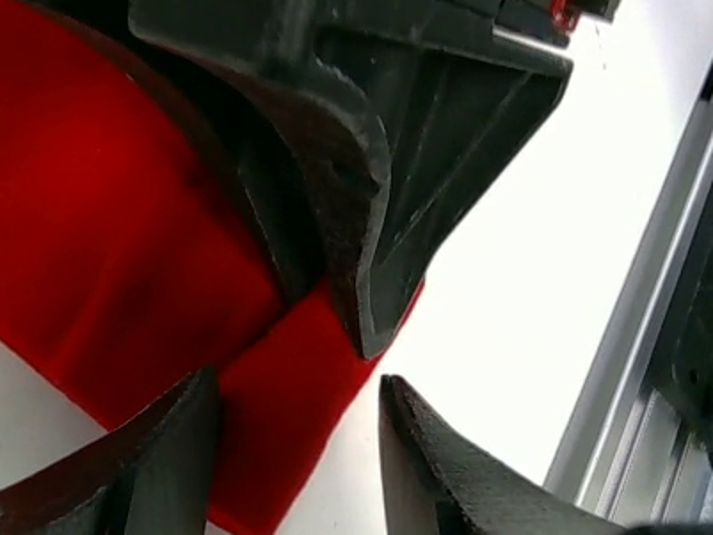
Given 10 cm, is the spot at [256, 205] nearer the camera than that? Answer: No.
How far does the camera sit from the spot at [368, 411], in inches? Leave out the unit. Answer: 7.9
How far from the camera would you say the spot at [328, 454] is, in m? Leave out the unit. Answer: 0.190
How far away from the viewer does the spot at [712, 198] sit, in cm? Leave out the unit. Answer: 32.7
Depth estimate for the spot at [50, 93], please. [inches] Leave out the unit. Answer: 6.2
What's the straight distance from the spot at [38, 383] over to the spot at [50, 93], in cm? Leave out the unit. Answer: 6.6
